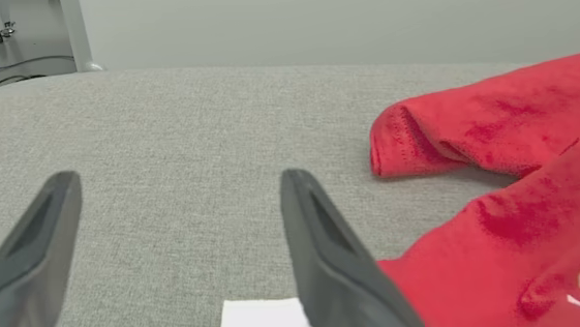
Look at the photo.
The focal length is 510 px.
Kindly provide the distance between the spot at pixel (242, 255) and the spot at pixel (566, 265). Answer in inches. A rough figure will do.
approximately 5 in
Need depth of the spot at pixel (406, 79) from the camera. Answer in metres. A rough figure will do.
approximately 0.42 m
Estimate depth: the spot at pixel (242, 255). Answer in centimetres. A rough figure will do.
approximately 25 cm
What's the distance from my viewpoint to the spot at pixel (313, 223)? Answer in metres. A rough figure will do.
approximately 0.09 m
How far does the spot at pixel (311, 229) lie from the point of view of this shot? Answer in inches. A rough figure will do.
approximately 4 in
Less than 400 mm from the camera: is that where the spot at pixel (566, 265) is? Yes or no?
yes
